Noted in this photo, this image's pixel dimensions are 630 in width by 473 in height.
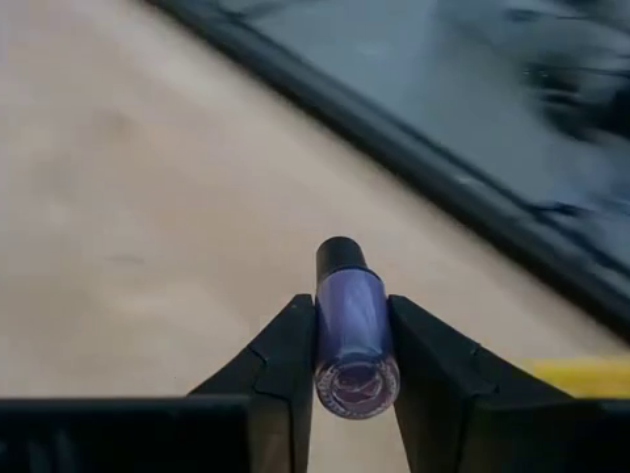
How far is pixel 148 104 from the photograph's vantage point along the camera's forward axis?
0.342 metres

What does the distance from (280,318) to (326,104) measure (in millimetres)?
295

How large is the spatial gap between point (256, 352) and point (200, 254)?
0.199 metres

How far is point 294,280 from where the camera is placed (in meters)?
0.257

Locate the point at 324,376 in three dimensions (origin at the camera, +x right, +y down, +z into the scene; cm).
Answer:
(0.2, 2.8, 8.3)

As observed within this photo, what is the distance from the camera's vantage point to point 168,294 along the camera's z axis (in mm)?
241

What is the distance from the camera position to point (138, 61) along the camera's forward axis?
379 mm

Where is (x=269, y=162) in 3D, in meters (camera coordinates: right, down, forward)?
(-0.034, -0.056, 0.318)

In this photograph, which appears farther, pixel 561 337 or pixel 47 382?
pixel 561 337

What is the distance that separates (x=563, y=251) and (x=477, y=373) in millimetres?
253

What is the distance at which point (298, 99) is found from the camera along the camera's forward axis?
1.195 ft

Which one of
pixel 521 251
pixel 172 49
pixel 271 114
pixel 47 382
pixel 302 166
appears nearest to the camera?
pixel 47 382

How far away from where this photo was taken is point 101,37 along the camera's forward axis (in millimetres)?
396

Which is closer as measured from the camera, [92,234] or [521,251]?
[92,234]

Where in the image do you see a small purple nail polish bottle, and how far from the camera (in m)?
(353,334), 0.086 m

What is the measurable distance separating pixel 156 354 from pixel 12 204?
147 mm

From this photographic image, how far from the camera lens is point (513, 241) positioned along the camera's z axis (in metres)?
0.286

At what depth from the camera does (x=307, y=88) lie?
0.360 m
